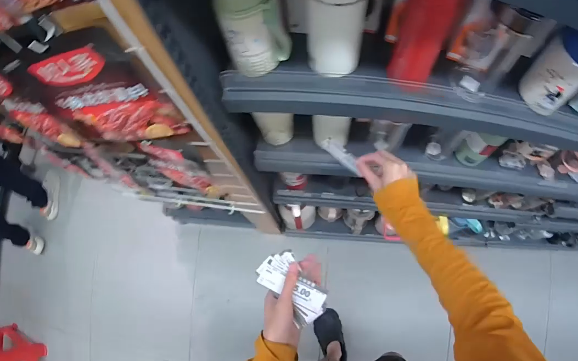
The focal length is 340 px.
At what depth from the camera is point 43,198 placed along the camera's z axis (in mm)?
1559

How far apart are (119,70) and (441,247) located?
18.49 inches

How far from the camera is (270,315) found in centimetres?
45.2

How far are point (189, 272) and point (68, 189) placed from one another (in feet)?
2.947

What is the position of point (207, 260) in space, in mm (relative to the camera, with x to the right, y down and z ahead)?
(-379, 366, 1502)

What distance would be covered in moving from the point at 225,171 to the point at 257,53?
221 millimetres

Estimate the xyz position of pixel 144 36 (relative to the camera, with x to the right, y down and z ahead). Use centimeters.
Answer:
(-13.3, -13.4, 26.8)

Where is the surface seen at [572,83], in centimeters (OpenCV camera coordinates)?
(38.4, -14.8, 32.8)

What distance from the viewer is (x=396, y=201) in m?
0.496

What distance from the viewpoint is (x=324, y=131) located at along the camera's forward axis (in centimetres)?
65.2

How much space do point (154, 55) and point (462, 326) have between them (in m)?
0.493

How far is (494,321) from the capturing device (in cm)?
32.9

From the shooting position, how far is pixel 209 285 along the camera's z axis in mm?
1493

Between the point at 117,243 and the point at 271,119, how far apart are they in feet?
4.125

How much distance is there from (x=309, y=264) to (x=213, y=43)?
0.352 m

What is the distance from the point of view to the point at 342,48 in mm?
405

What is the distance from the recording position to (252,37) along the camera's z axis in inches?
15.02

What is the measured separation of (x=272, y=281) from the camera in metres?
0.472
